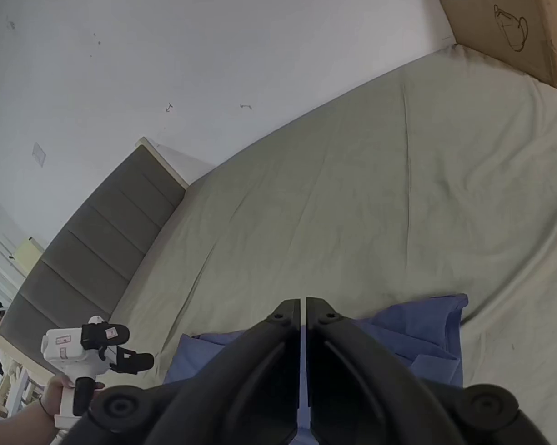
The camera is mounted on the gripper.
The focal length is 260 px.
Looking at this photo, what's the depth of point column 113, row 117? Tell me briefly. Point column 113, row 117 is at a depth of 47 inches.
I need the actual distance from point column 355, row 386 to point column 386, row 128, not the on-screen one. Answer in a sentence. A straight line from point column 355, row 386 to point column 386, row 128 would be 24 inches long.
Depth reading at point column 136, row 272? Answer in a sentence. The distance from the camera to point column 136, row 272 is 38 inches.
